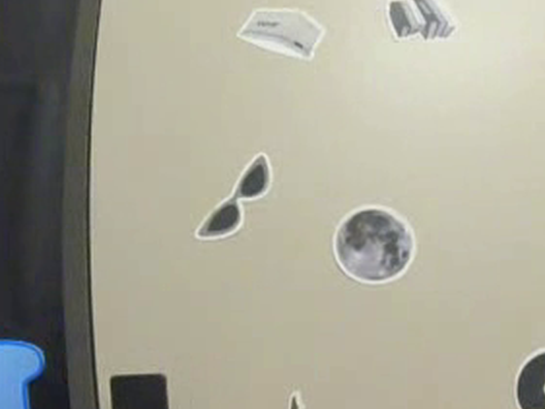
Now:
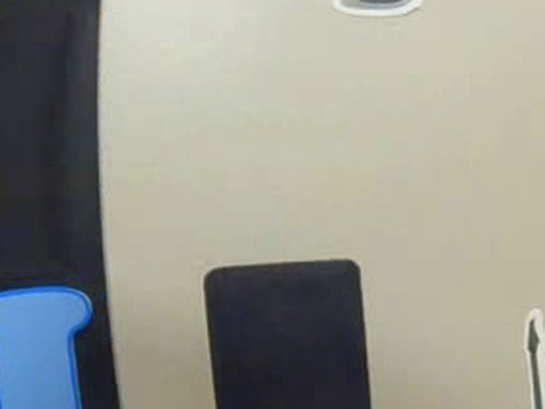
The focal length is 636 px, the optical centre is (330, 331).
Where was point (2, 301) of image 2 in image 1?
out of view
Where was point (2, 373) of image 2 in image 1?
out of view
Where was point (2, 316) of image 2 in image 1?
out of view
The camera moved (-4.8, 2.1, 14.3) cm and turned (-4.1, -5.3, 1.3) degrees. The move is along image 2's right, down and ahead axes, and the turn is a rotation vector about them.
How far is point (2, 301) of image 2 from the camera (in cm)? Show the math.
Match in image 1: out of view, so can't triangulate
Depth by eye ≈ 67.6 cm
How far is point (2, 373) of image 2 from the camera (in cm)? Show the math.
Match in image 1: out of view, so can't triangulate
Depth by eye ≈ 68.2 cm
